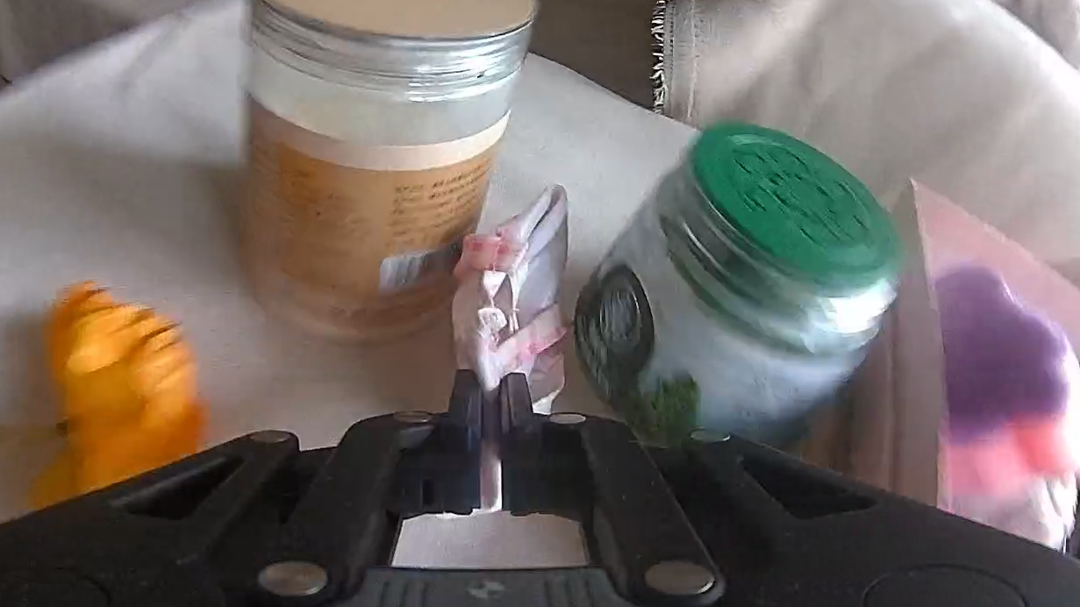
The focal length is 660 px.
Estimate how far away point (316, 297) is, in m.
0.184
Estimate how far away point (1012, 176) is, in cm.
25.3
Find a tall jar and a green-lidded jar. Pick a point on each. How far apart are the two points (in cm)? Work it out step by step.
Tall jar: at (387, 45), depth ≈ 13.7 cm
Green-lidded jar: at (742, 295), depth ≈ 14.8 cm
Difference in the image plane ≈ 9.9 cm
Depth difference = 14.8 − 13.7 = 1.1 cm
Straight-line distance = √(difference in the image plane² + depth difference²) = √(9.9² + 1.1²) = 10.0 cm
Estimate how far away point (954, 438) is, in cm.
13.7
